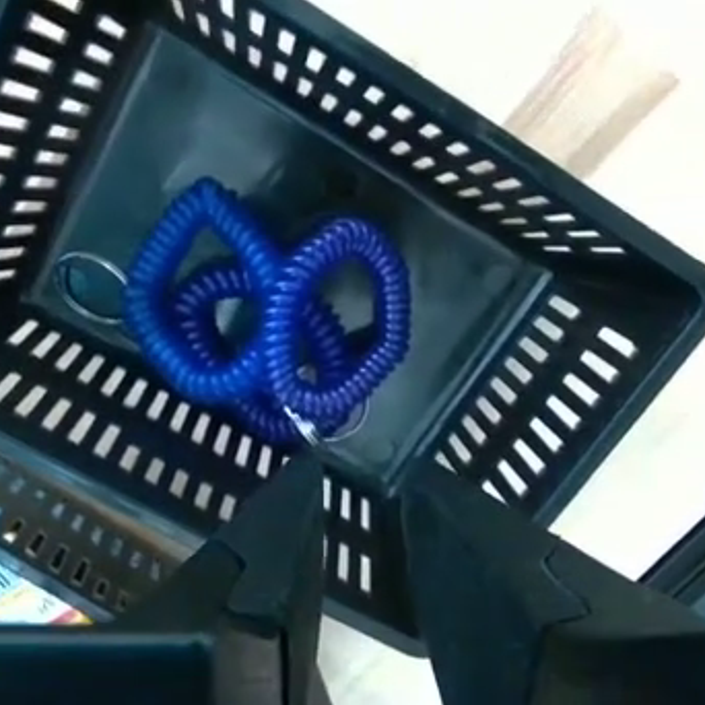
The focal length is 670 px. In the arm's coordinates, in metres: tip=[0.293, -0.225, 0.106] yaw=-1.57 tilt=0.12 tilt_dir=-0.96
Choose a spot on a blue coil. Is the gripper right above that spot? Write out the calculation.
Blue coil: at (252, 378)
Going straight down, the gripper lands at: (308, 375)
Gap right in the picture: about -0.015 m
Gap up in the picture: about -0.001 m
Picture right, in the arm's axes = (cos(yaw), sin(yaw)) = (cos(-1.57), sin(-1.57)) = (0.001, -1.000)
Picture up, in the arm's axes = (-sin(yaw), cos(yaw)) = (1.000, 0.001)
Move = gap right * picture right + gap up * picture up = -0.015 * (0.001, -1.000) + (-0.001) * (1.000, 0.001) = (-0.001, 0.015) m
Target = tip + move = (0.293, -0.225) + (-0.001, 0.015) = (0.292, -0.210) m
Distance to move = sqrt((-0.001)^2 + 0.015^2) = 0.015 m
Lined up (within 0.02 m)? 0.015 < 0.02, so yes
